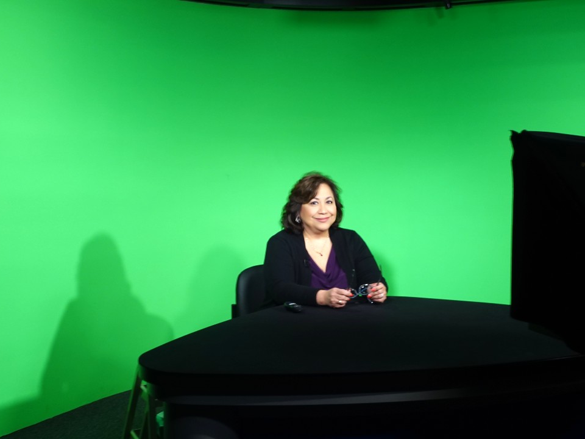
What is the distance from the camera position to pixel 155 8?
370 cm

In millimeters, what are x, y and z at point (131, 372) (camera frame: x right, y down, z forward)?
(-999, 949, 3778)

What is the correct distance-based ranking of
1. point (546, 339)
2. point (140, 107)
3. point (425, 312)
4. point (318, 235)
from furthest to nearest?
point (140, 107) > point (318, 235) > point (425, 312) > point (546, 339)

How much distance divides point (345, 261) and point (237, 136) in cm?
139

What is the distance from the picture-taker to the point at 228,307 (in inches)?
161

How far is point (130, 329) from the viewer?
3.75 meters

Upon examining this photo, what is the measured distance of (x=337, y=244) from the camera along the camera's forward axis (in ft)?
9.88

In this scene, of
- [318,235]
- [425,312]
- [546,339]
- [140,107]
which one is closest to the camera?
[546,339]

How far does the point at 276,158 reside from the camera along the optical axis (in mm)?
4046

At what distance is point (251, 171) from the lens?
4026 millimetres

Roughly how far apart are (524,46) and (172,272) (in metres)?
2.62

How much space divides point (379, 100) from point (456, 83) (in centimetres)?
51

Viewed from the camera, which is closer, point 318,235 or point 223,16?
point 318,235

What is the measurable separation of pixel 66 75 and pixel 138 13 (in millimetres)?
622

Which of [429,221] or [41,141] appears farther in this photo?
[429,221]

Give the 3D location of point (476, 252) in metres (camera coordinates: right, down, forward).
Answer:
(1.19, 0.21, 3.80)

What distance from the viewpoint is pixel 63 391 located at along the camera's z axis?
338cm

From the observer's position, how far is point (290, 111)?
403cm

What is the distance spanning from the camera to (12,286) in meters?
3.10

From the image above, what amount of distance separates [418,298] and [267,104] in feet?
6.60

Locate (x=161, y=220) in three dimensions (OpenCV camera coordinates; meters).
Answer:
(-0.82, 0.01, 3.80)

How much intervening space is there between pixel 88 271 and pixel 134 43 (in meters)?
1.37

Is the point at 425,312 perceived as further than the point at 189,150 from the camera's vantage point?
No
